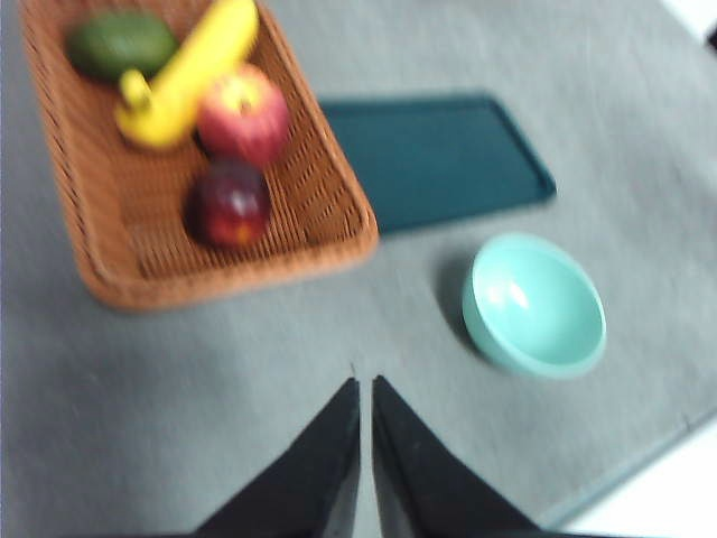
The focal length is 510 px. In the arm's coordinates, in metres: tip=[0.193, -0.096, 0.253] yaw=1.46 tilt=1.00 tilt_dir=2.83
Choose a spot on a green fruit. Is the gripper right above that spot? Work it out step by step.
Green fruit: at (119, 43)
Spot straight below the gripper: (257, 534)
Offset right in the picture: about -0.150 m
Offset up in the picture: about 0.321 m
Picture right, in the arm's axes = (cos(yaw), sin(yaw)) = (cos(1.46), sin(1.46)) = (0.111, 0.994)
Picture up, in the arm's axes = (-sin(yaw), cos(yaw)) = (-0.994, 0.111)
Move = offset right * picture right + offset up * picture up = -0.150 * (0.111, 0.994) + 0.321 * (-0.994, 0.111) = (-0.336, -0.113) m
Target = tip + move = (0.193, -0.096) + (-0.336, -0.113) = (-0.143, -0.209) m
Distance to move = sqrt((-0.336)^2 + (-0.113)^2) = 0.354 m
Lined up (within 0.02 m)? 0.354 >= 0.02, so no
